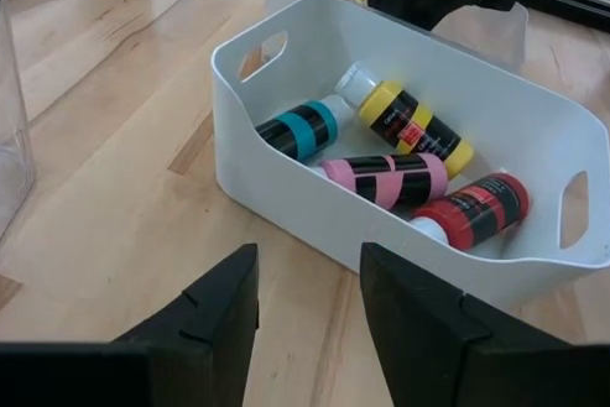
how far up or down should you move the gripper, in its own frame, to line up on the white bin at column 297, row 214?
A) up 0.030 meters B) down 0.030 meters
B)
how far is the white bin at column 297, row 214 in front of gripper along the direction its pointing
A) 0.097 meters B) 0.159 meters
A)
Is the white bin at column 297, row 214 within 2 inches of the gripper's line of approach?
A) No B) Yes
B)
